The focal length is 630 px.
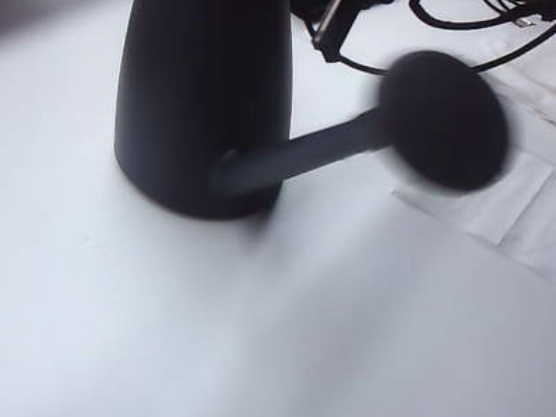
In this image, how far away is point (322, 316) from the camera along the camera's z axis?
41.7cm

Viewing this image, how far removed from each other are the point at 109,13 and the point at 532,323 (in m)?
0.49

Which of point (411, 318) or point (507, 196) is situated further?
point (507, 196)

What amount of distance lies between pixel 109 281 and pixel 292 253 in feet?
0.42

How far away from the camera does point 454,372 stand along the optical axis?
40.1 cm

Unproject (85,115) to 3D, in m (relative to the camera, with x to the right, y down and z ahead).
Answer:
(-0.160, -0.077, 0.533)

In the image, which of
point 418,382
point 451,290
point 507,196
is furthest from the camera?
point 507,196

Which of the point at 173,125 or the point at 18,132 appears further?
the point at 18,132

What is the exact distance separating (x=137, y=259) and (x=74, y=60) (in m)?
0.25

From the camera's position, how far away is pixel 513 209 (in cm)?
53.0

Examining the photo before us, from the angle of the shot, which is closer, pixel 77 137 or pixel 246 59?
pixel 246 59

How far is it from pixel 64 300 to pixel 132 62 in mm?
163

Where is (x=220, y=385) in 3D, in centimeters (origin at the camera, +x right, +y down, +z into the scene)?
(-3.4, 10.5, 36.8)

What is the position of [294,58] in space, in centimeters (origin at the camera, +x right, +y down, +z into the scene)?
(1.6, -15.0, 65.3)

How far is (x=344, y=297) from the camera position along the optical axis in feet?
1.42

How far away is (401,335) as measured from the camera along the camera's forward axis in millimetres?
416

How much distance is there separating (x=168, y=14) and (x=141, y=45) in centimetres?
3.2

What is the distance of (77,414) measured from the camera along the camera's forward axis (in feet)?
1.12

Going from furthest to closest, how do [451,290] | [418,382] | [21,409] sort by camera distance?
[451,290], [418,382], [21,409]

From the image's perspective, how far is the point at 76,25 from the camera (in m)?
0.63

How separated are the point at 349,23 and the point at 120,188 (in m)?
0.20

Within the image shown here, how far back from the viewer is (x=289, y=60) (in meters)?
0.45

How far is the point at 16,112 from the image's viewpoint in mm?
523
